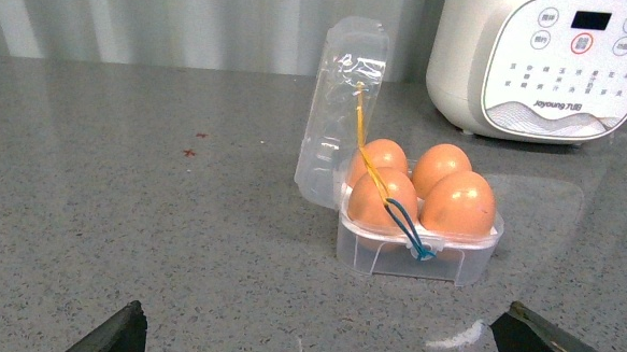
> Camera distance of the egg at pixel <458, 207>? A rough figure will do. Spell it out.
twenty-five centimetres
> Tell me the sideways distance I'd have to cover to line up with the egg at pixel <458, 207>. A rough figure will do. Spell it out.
nine centimetres to the right
